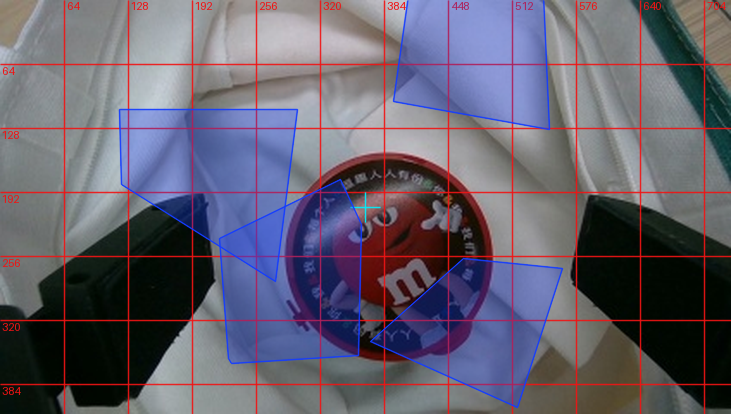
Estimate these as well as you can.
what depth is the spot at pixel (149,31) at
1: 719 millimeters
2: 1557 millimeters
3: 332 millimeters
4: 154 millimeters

4

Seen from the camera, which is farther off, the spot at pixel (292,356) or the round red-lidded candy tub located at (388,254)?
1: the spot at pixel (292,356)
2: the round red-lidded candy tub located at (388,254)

1

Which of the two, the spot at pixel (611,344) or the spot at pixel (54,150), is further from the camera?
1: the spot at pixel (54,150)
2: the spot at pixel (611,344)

2

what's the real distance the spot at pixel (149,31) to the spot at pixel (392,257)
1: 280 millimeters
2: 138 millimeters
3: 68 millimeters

2

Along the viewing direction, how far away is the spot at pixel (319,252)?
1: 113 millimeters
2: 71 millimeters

1

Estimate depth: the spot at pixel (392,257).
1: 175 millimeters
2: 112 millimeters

2

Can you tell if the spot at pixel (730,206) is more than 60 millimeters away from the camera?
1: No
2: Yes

2

